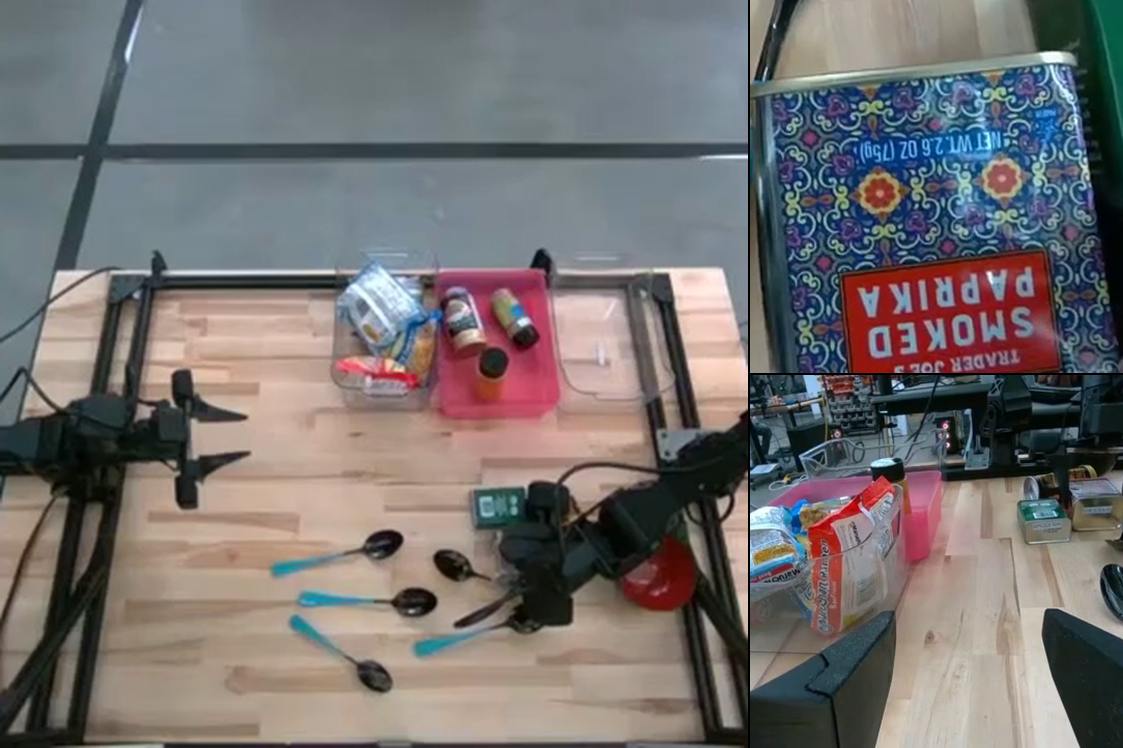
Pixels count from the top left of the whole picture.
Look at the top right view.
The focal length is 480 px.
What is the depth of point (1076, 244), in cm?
8.5
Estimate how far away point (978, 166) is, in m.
0.086
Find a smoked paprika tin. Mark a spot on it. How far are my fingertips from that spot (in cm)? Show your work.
Where the fingertips would meet: pixel (917, 205), depth ≈ 10.9 cm
Smoked paprika tin: pixel (949, 227), depth ≈ 8.4 cm
Forward = object depth - fingertip depth = 8.4 - 10.9 = -2.5 cm
Right of the fingertips ≈ 0.3 cm
Down from the fingertips ≈ 0.0 cm
Distance = sqrt(forward^2 + right^2 + down^2) = sqrt((-2.5)^2 + 0.3^2 + 0.0^2) = 2.5 cm
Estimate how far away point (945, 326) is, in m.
0.083
